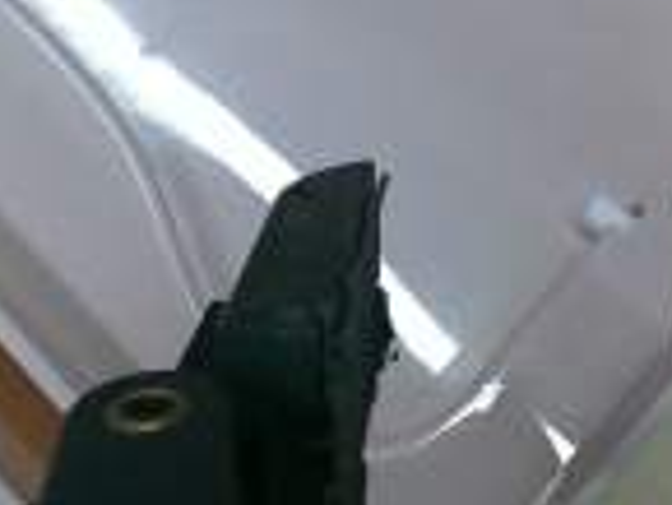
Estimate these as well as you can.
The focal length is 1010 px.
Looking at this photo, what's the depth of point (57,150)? About 15.4 centimeters.
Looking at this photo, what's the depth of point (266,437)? About 7.5 centimeters.
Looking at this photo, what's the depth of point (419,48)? About 17.4 centimeters.
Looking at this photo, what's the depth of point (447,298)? About 15.7 centimeters.
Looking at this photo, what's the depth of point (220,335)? About 7.4 centimeters.
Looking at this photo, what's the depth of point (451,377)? About 15.0 centimeters.
